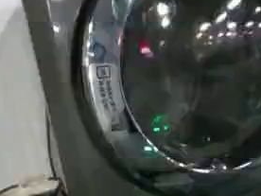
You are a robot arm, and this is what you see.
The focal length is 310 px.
> Would you say the spot at pixel (x=16, y=159) lies more than 36 in from where the camera is? Answer yes or no.
yes
> I want to know how far the door at (x=208, y=60) is from the camera.
27.8 in
> Distance of the spot at pixel (x=243, y=11) relative to the spot at pixel (x=177, y=118)?
10.7 in
> depth check: the spot at pixel (x=52, y=87) vs the spot at pixel (x=9, y=21), which is farther
the spot at pixel (x=9, y=21)
> how far the spot at pixel (x=204, y=191) from the door at (x=208, y=60)
11.1 in
> For my depth test, please say which of the spot at pixel (x=243, y=11) and the spot at pixel (x=0, y=81) is the farther object.
the spot at pixel (x=0, y=81)
> The spot at pixel (x=177, y=118) — depth?
26.9 in
